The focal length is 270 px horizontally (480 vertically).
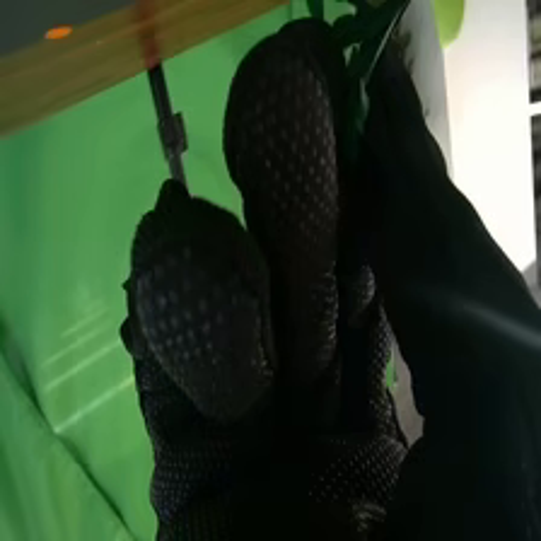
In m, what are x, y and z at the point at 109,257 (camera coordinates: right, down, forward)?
(-0.690, -0.028, 1.146)

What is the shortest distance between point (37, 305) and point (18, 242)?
15.1 centimetres

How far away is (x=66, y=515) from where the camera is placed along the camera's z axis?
3.995 ft

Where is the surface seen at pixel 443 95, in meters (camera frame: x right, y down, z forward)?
(1.569, -0.901, 2.498)

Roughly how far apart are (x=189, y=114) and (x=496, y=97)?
290.3 cm

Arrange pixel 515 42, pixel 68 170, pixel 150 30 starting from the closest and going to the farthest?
pixel 150 30
pixel 68 170
pixel 515 42

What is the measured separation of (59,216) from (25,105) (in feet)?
3.177

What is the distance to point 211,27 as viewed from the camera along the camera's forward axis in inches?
14.37

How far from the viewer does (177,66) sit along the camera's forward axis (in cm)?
110.8

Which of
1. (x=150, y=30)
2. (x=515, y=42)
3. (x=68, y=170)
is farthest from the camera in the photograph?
(x=515, y=42)

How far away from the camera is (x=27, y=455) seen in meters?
1.138

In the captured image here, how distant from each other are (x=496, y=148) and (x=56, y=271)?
3.472 m

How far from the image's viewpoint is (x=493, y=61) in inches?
98.79

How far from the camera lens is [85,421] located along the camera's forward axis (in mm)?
1201

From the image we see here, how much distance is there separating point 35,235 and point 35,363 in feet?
0.990

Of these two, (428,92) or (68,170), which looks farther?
(428,92)

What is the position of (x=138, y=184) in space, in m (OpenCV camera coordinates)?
(-0.563, -0.198, 1.139)

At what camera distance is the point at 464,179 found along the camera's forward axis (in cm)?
257.6

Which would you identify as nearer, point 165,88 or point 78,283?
point 165,88

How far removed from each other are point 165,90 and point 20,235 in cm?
105.2

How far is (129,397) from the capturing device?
49.17 inches

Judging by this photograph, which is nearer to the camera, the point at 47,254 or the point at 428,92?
the point at 47,254

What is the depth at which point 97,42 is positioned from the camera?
272 millimetres
